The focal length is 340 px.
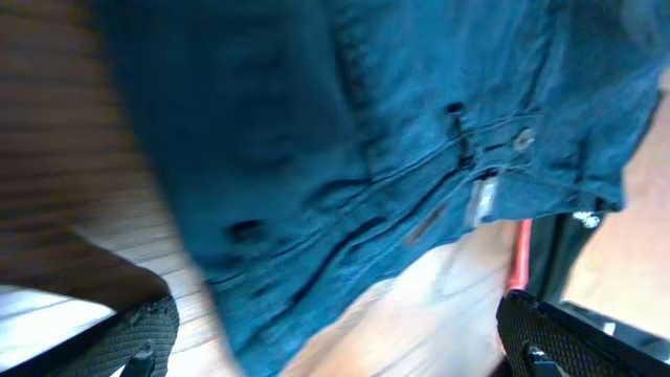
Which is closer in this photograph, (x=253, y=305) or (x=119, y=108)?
(x=119, y=108)

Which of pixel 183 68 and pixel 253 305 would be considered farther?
pixel 253 305

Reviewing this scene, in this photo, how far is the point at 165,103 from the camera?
0.277 feet

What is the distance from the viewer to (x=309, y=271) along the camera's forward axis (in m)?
0.129

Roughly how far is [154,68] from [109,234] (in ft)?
0.137

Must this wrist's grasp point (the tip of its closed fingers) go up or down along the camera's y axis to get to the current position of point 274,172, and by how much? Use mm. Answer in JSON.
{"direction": "up", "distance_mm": 39}

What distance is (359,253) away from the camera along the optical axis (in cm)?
14.4

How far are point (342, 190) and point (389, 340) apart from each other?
0.366 ft

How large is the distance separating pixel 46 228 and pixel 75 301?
20mm

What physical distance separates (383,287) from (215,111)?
125 millimetres

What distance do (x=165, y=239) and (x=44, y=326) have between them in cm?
3.1

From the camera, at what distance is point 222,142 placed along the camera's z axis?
0.318ft

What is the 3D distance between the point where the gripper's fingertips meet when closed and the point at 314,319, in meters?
0.045

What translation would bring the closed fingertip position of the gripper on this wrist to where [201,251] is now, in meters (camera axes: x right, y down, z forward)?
(-0.039, -0.015, 0.005)

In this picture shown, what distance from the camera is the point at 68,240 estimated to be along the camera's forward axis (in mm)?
77

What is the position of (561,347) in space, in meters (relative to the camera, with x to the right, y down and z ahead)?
(0.047, 0.033, 0.070)

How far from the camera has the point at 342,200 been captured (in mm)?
134

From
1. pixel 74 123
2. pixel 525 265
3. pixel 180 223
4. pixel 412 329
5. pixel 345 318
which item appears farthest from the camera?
pixel 525 265

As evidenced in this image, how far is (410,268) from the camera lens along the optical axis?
0.194 metres

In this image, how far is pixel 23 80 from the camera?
6.6cm

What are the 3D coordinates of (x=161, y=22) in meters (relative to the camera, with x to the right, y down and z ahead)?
(-0.041, -0.039, 0.079)

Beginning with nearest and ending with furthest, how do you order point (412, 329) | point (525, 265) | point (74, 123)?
point (74, 123) → point (412, 329) → point (525, 265)

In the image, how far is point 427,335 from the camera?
0.766ft

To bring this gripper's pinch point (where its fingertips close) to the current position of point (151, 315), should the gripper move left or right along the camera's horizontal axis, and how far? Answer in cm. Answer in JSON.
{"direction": "left", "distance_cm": 4.5}

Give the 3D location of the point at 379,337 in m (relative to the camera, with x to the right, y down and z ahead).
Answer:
(0.023, 0.082, 0.187)

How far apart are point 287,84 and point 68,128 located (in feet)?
0.189

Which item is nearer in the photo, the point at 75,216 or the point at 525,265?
the point at 75,216
